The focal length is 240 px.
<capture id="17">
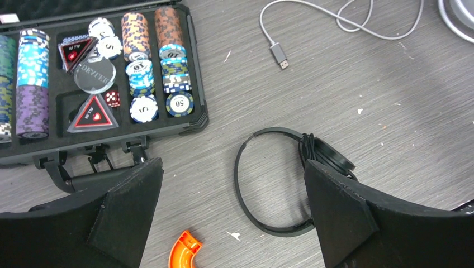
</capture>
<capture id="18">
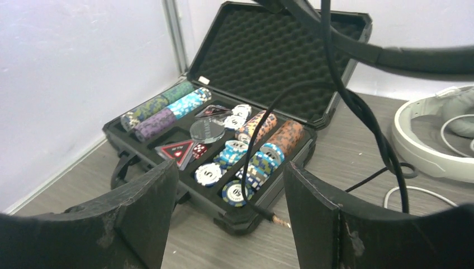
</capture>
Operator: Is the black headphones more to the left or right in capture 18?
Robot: Right.
